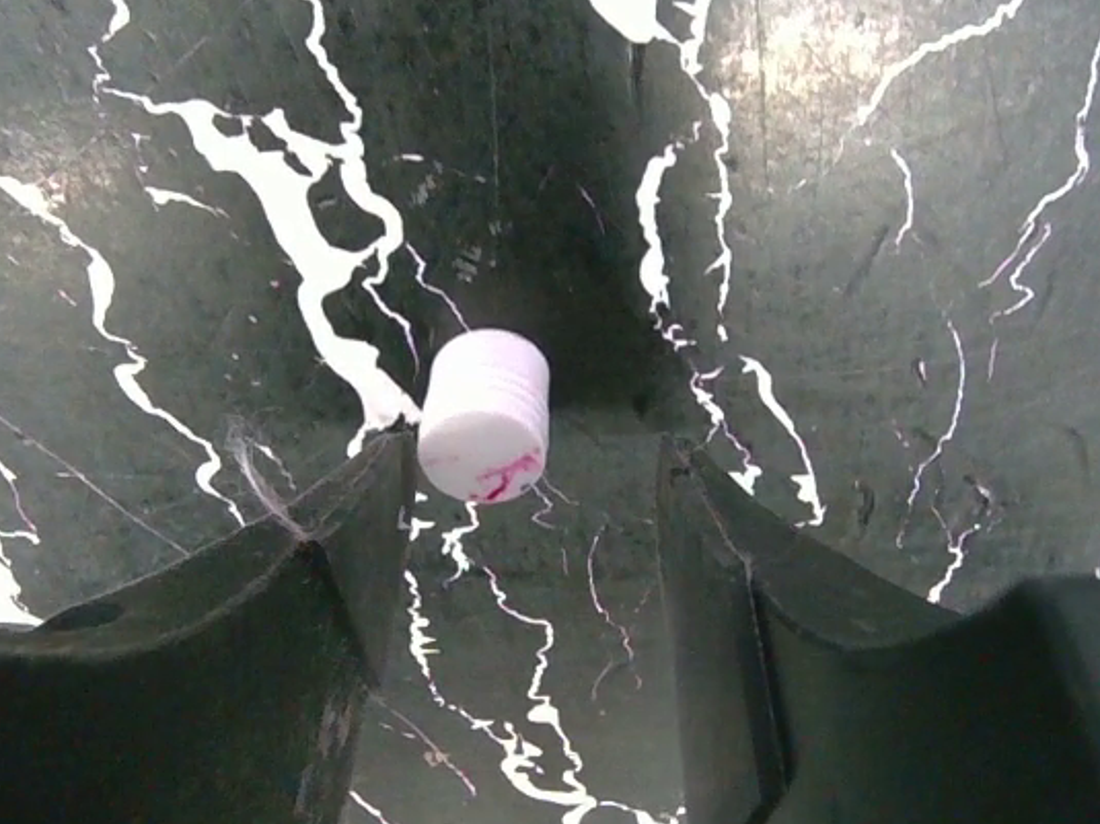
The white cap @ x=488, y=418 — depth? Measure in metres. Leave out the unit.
0.133
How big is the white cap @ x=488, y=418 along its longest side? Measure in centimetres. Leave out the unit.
2.8
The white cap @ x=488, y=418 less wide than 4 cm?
Yes
